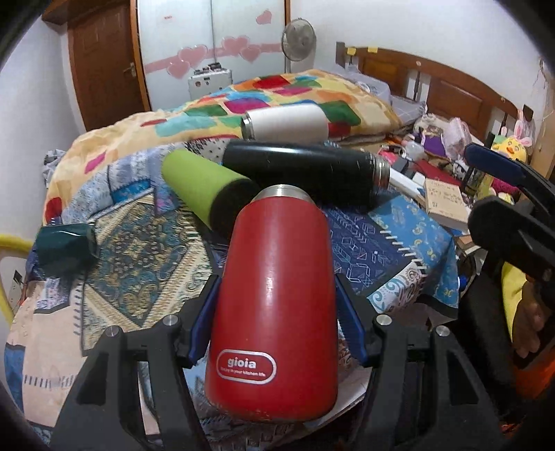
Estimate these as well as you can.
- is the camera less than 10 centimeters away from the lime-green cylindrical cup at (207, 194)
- No.
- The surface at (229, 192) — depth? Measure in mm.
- The camera is 185 millimeters from the surface at (229, 192).
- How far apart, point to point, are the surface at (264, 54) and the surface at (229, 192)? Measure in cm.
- Roughly 223.0 centimeters.
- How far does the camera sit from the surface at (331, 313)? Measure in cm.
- About 8.7 centimeters from the camera.
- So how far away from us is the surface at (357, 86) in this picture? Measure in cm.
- That's 94.1 centimeters.
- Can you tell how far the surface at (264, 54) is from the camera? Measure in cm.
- Roughly 165.4 centimeters from the viewpoint.
